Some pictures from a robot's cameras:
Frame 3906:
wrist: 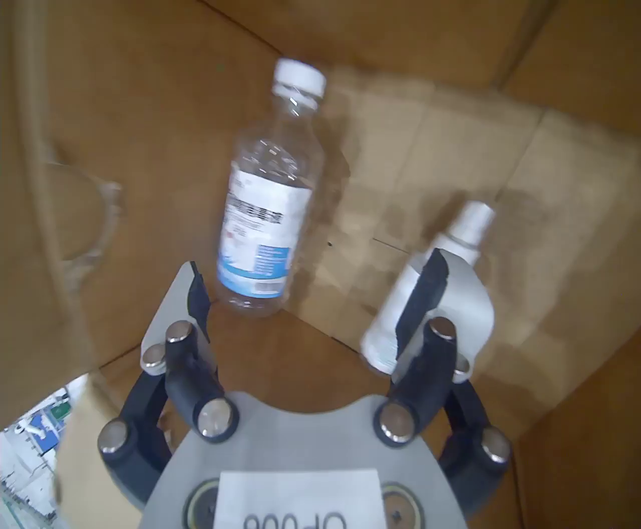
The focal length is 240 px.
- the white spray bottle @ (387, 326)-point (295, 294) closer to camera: The white spray bottle @ (387, 326)
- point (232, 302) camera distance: 199 mm
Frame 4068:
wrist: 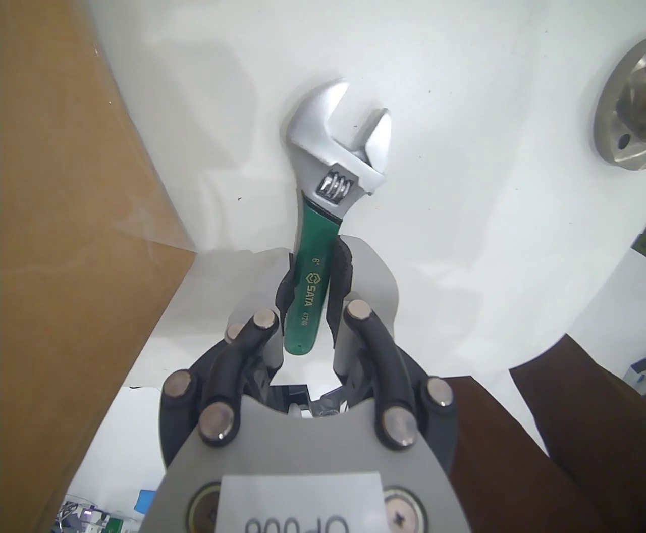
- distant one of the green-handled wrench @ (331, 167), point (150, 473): Point (150, 473)
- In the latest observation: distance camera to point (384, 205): 109 mm
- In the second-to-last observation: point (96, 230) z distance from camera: 115 mm
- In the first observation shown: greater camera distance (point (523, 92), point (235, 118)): Point (235, 118)
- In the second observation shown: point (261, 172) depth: 100 mm
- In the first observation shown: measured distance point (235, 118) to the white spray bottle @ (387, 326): 179 mm
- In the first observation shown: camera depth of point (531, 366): 163 mm
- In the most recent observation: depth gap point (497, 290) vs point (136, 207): 56 mm
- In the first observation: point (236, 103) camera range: 154 mm
